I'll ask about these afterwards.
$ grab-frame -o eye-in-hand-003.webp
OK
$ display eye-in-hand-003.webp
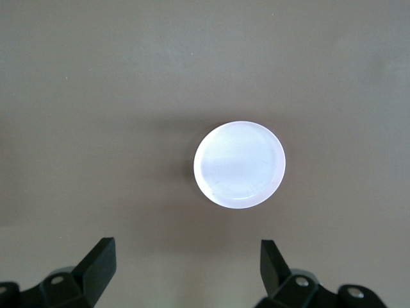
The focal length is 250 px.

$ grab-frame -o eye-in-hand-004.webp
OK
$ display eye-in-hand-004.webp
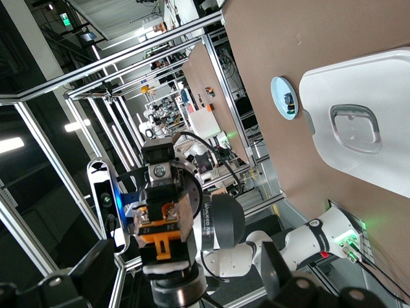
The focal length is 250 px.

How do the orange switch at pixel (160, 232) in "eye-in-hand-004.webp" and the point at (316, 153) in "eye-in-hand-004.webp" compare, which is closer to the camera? orange switch at pixel (160, 232) in "eye-in-hand-004.webp"
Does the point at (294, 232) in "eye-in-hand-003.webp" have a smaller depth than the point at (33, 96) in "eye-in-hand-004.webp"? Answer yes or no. yes
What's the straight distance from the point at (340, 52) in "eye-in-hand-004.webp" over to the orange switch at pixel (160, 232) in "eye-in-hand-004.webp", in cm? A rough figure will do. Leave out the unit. 67
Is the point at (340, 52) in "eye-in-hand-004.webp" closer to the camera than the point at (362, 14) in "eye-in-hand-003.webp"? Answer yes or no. no
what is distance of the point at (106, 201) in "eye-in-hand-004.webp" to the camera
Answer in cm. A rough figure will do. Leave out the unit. 32
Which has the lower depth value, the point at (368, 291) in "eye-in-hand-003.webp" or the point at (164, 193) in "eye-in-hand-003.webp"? point at (368, 291) in "eye-in-hand-003.webp"
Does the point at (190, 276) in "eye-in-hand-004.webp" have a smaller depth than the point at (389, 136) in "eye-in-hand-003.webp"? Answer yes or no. yes
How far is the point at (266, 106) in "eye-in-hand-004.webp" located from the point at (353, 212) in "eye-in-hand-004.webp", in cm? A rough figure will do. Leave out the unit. 64
